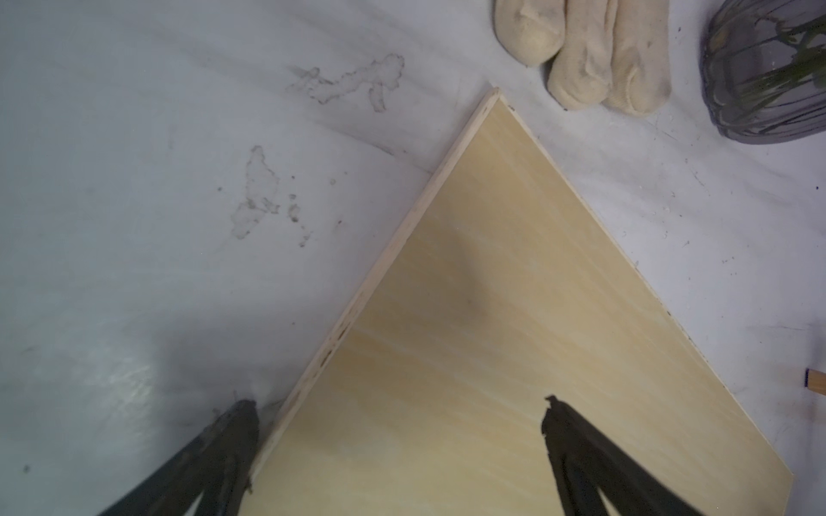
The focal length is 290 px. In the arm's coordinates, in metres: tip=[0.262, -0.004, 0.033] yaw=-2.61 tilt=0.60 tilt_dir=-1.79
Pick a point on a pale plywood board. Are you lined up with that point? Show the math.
Pale plywood board: pixel (512, 310)
Spot straight below the gripper: (388, 393)
Offset right in the image: about 0.061 m
Offset up in the image: about 0.025 m
Image right, in the arm's axes = (cos(yaw), sin(yaw)) = (cos(-2.61), sin(-2.61)) = (-0.862, -0.507)
Image up, in the arm's axes = (-sin(yaw), cos(yaw)) = (0.507, -0.862)
Move = offset right * image right + offset up * image up = 0.061 * (-0.862, -0.507) + 0.025 * (0.507, -0.862) = (-0.040, -0.052) m
Goal = tip + move = (0.262, -0.004) + (-0.040, -0.052) = (0.222, -0.056) m
Distance to move = sqrt((-0.040)^2 + (-0.052)^2) = 0.066 m
Lined up (within 0.02 m)? 0.066 >= 0.02, so no
